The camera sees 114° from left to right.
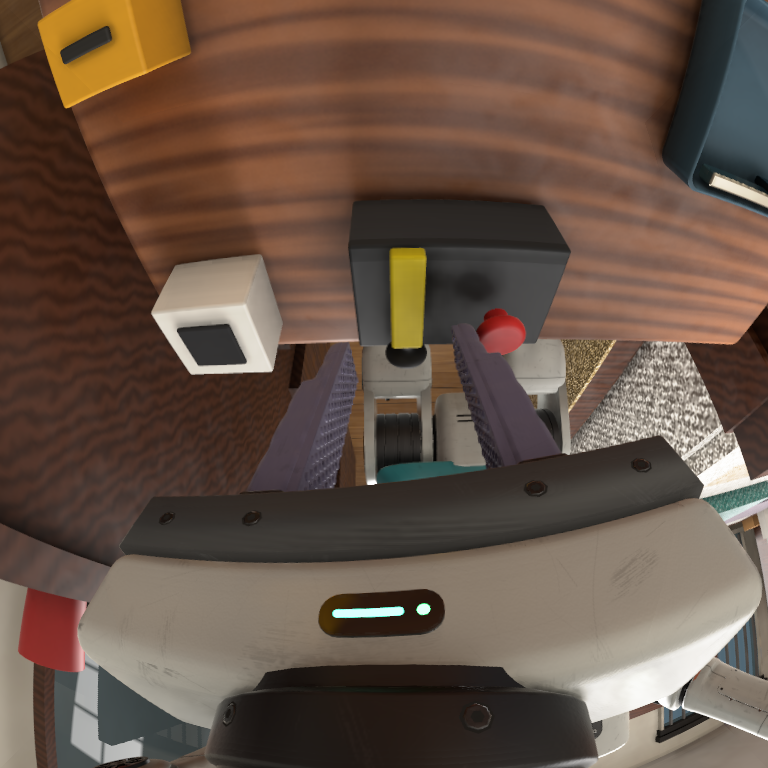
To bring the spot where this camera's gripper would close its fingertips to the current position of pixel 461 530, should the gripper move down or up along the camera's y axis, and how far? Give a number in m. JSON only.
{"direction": "down", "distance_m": 0.042}

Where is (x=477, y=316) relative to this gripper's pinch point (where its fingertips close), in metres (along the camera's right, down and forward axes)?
(0.046, -0.025, 0.019)

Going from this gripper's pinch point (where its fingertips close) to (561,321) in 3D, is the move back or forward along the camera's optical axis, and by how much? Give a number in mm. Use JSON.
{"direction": "forward", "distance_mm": 92}

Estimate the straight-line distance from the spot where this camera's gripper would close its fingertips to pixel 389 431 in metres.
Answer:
0.469

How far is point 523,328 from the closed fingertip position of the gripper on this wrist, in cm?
6.6

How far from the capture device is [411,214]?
7.91 inches

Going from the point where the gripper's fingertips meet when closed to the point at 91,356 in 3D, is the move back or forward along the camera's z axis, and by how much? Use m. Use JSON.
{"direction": "forward", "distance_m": 0.063}

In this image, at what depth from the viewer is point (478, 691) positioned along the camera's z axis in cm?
3.3

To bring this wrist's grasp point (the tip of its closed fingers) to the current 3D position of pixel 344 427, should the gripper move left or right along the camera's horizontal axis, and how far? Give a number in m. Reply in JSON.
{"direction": "left", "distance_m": 0.027}

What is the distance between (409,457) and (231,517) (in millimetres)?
590

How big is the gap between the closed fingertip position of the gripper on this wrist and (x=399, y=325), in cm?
1.7

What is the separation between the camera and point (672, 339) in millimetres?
314

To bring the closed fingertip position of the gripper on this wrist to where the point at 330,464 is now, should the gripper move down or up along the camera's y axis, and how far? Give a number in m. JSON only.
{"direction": "down", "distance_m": 0.045}

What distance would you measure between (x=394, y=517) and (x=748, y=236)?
358mm

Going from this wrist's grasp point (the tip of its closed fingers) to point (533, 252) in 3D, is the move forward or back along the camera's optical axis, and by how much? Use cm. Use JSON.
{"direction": "back", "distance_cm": 2.2}

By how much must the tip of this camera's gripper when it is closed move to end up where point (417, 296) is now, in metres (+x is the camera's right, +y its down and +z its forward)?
(0.007, -0.029, -0.010)

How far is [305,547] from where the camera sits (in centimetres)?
6.6

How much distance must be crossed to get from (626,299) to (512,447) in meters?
0.259

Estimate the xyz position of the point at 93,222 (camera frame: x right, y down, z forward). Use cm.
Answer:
(-25.9, -14.4, 25.5)

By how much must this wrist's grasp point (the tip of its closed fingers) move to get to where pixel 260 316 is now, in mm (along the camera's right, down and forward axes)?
(-92, -28, 37)
